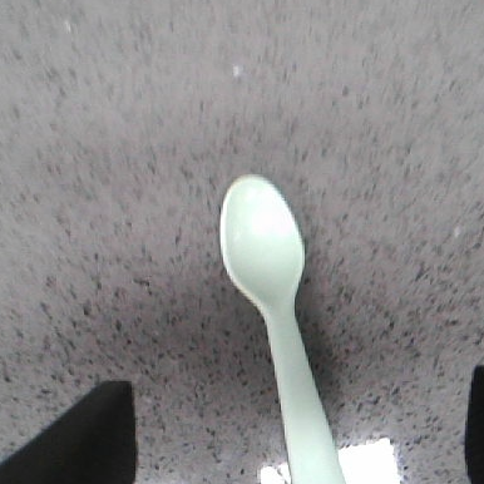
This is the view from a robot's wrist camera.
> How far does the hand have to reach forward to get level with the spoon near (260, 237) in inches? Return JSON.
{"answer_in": 5.5}
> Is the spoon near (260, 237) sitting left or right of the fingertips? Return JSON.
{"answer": "left"}
